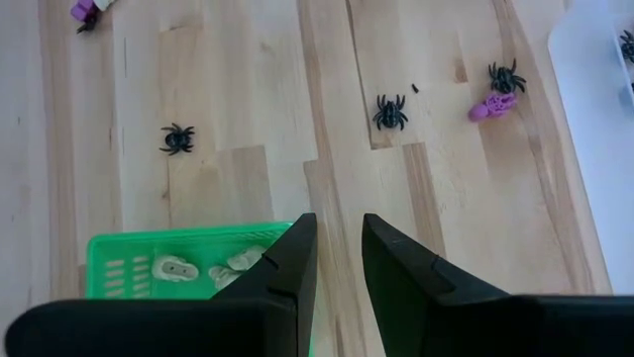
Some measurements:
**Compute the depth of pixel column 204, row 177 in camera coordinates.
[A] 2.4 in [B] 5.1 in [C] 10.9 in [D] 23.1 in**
C

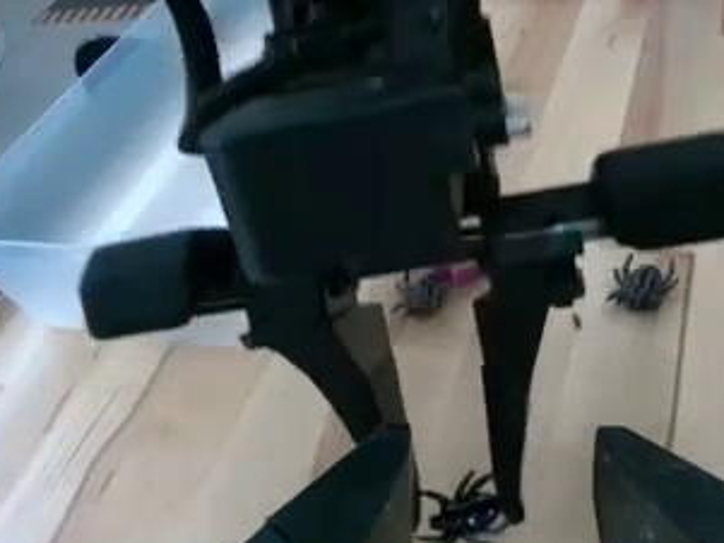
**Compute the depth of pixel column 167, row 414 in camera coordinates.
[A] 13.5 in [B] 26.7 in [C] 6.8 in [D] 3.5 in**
A

